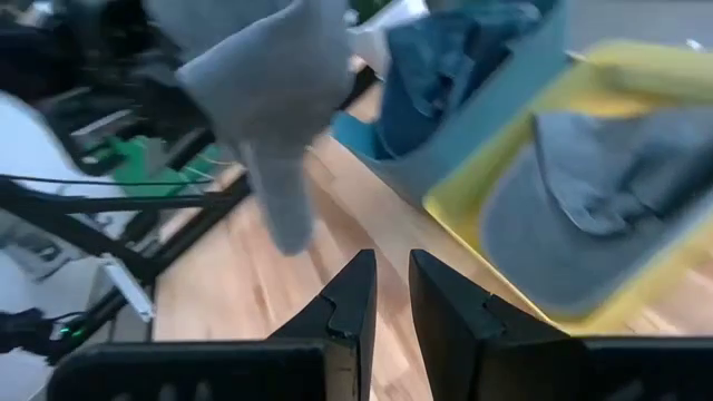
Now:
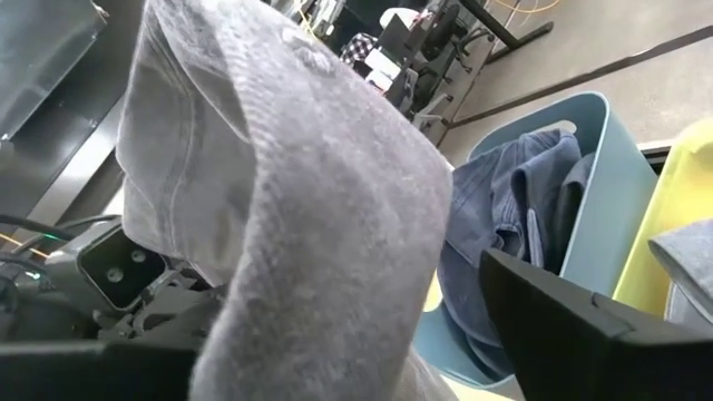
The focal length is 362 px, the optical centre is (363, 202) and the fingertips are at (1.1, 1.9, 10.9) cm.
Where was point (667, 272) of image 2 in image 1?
[528, 136]
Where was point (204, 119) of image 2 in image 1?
out of view
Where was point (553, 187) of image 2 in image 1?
[493, 47]
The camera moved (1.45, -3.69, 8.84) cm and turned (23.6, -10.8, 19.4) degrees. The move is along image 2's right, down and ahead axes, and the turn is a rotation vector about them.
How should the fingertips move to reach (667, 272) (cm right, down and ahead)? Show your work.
Match in image 1: (528, 136)
Lens distortion: small
Without the rotation = (528, 136) rotated by (-23.6, 10.8, -19.4) degrees = (604, 217)
Parallax in x = 604 - 667 = -63 px
Pixels from centre = 604 - 363 = 241 px
Depth = (focal length · move right - pixels from centre · move ahead) / parallax = (362 · 1.45 - 241 · 8.84) / (-63) = (524.9 - 2130.44) / (-63) = -1605.54 / (-63) = 25.5 cm
Right of the camera ≈ 21.7 cm
Down from the camera ≈ 4.9 cm
From the fingertips = (right, down, depth) - fingertips = (21.7, 4.9, 25.5) - (1.1, 1.9, 10.9) = (20.6, 3.0, 14.6) cm
Would closing now pinch that exact spot? no
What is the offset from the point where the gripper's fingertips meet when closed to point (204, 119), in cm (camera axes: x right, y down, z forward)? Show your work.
Match in image 1: out of view, so can't triangulate
Estimated depth ≈ 9.2 cm
Right of the camera = (x - centre x) · depth / focal length = (204 - 363) · 9.2 / 362 = -4.0 cm
Down from the camera = (y - centre y) · depth / focal length = (119 - 202) · 9.2 / 362 = -2.1 cm
From the fingertips = (right, down, depth) - fingertips = (-4.0, -2.1, 9.2) - (1.1, 1.9, 10.9) = (-5.1, -4.0, -1.7) cm
Would closing now pinch that exact spot? no
